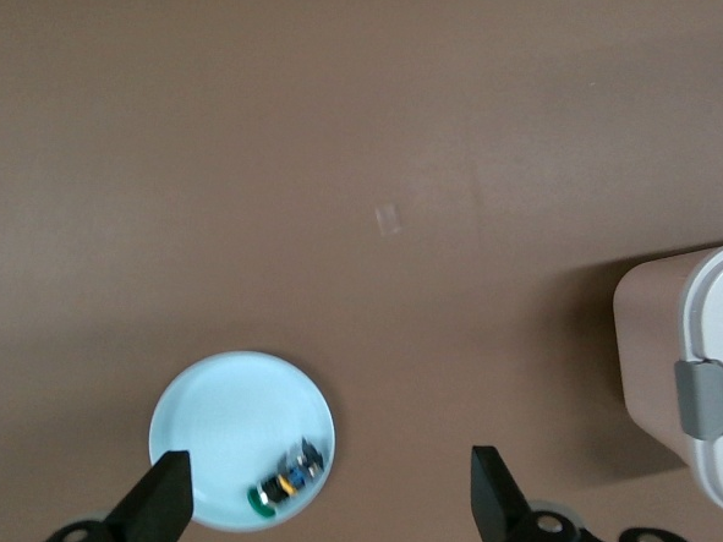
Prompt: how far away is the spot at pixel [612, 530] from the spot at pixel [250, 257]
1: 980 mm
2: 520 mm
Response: 2

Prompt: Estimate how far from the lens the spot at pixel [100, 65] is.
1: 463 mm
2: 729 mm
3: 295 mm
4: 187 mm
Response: 1

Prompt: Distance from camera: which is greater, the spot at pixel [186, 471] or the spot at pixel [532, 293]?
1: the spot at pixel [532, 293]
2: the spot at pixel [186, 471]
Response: 1

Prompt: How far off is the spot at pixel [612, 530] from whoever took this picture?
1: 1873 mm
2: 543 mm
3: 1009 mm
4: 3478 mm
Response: 2

